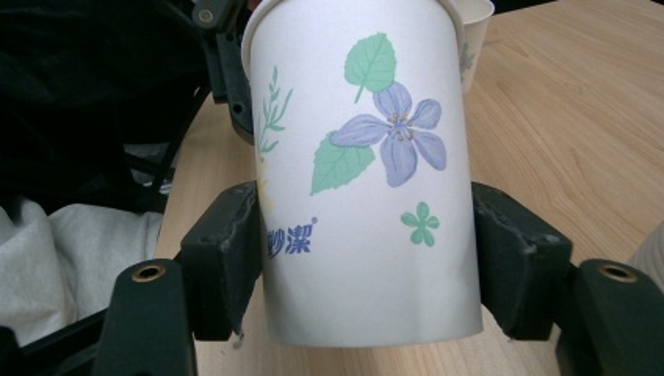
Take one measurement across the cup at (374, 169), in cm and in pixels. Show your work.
Actual size ≈ 5.2 cm
Endpoints: (257, 177), (467, 163)
Size in pixels = sqrt((467 - 257)^2 + (177 - 163)^2) = 210 px
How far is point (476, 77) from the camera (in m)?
0.37
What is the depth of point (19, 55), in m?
0.27
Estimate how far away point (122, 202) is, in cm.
37.1
